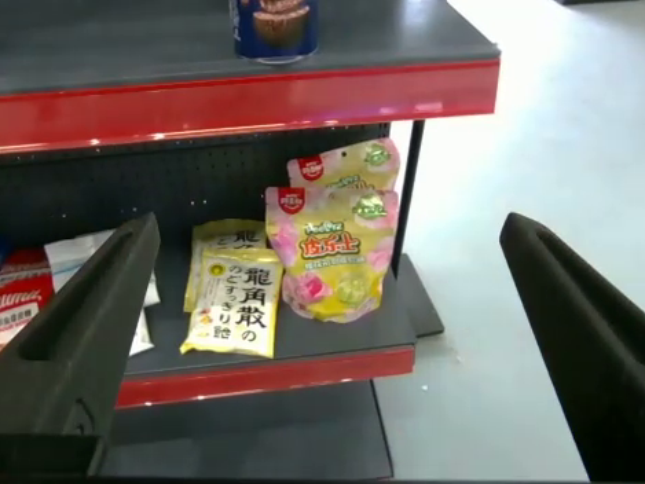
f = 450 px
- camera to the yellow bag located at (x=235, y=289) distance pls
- 68.7 cm.
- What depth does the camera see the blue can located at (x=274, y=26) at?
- 31.6 cm.
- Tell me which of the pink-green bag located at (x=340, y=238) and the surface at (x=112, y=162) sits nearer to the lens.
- The pink-green bag located at (x=340, y=238).
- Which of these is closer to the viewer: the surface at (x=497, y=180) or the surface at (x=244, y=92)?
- The surface at (x=244, y=92).
